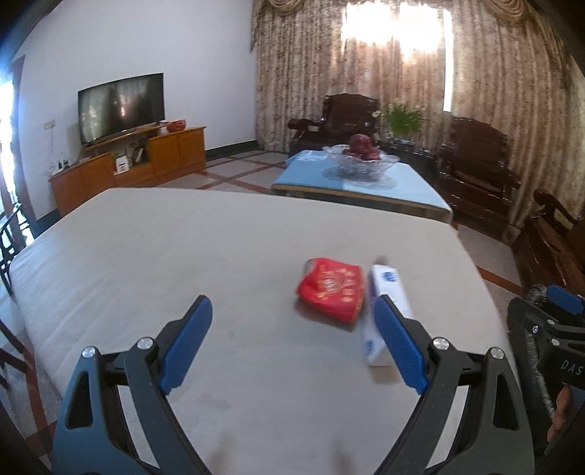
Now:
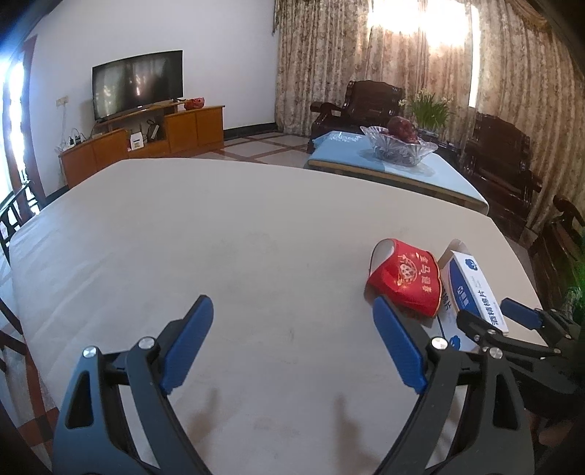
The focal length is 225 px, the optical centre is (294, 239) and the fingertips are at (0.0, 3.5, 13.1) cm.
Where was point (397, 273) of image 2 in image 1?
[317, 287]
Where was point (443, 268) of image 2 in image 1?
[366, 281]
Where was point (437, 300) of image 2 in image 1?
[355, 309]
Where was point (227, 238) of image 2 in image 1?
[192, 262]
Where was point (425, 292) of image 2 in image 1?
[344, 302]
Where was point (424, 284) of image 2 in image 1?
[345, 296]
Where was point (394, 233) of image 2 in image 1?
[335, 250]
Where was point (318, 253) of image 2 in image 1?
[261, 272]
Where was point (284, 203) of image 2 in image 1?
[240, 230]
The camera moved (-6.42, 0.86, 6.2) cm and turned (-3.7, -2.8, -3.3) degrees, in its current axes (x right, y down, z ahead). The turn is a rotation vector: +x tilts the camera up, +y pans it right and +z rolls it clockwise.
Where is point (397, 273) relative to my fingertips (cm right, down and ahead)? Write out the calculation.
In image 1: (317, 287)
Lens distortion: too large to triangulate
Depth by eye: about 20.7 cm
Right of the camera: about 10.3 cm
Down from the camera: about 3.4 cm
From the fingertips = (right, down, depth) - fingertips = (10.3, 3.4, 20.7) - (0.0, 3.5, 13.1) = (10.3, -0.1, 7.6) cm
If I closed now, would that point be between the fingertips? no
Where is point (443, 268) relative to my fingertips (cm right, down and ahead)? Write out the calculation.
In image 1: (366, 281)
Lens distortion: too large to triangulate
Depth by eye: about 20.9 cm
Right of the camera: about 16.6 cm
Down from the camera: about 3.2 cm
From the fingertips = (right, down, depth) - fingertips = (16.6, 3.2, 20.9) - (0.0, 3.5, 13.1) = (16.6, -0.3, 7.8) cm
If I closed now, would that point be between the fingertips? no
